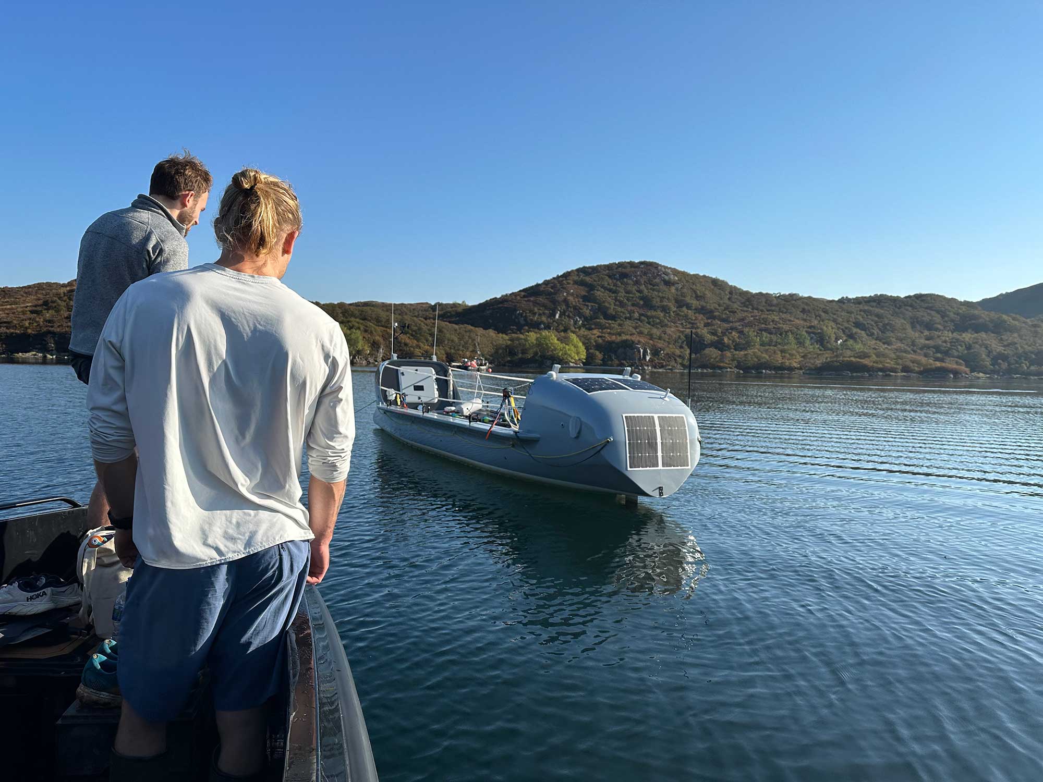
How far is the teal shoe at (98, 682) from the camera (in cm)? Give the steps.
Edge pixels: (95, 651), (95, 706)
True span parallel to the image plane: about 26.3 cm
Apparent span = 706 - 651 = 55 px
Focal length: about 620 px
Distance from the camera = focal length * true span / apparent span = 620 * 26.3 / 55 = 296.5 cm
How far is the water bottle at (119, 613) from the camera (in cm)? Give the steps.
Edge pixels: (123, 581), (113, 638)
True span parallel to the image plane: about 33.4 cm
Apparent span = sqrt((123 - 113)^2 + (638 - 581)^2) = 58 px
Distance from the camera = focal length * true span / apparent span = 620 * 33.4 / 58 = 357.0 cm
